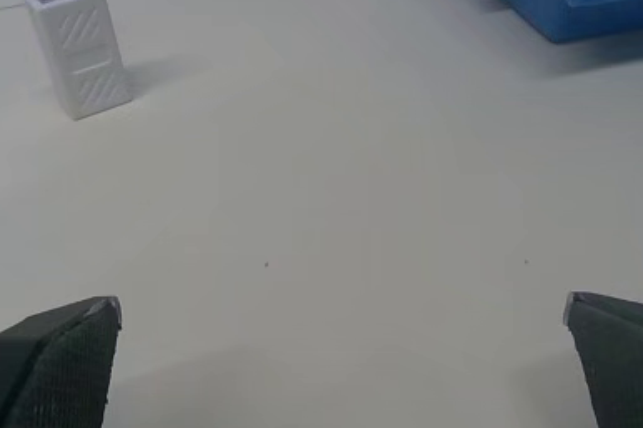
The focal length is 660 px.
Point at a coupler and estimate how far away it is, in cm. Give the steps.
Pixel: (74, 49)
Opposite edges: (43, 57), (115, 36)
Size in the image = sqrt((115 - 43)^2 + (57 - 36)^2) = 75 px
Actual size ≈ 2.2 cm
Distance = focal length * actual size / size in the image = 660 * 2.2 / 75 = 19.4 cm
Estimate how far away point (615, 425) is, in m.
0.086
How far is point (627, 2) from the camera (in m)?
0.203
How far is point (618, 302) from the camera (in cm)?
9.3
